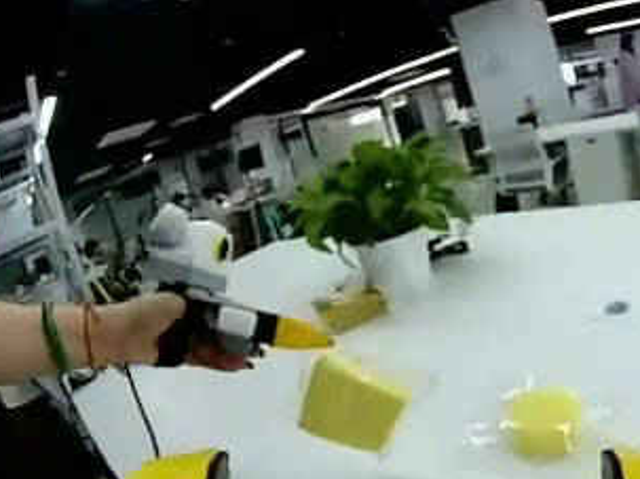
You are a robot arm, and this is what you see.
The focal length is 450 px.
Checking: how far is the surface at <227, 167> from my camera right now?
That's 6.11m.
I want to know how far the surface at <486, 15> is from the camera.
Close to 5.11m.
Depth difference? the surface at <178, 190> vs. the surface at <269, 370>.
Around 5.28m, I think.
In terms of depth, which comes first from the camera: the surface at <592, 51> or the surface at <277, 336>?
The surface at <277, 336>, by the look of it.
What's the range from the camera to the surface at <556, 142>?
Maybe 3.05m.
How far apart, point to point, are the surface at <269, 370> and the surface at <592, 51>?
Roughly 6.16m.
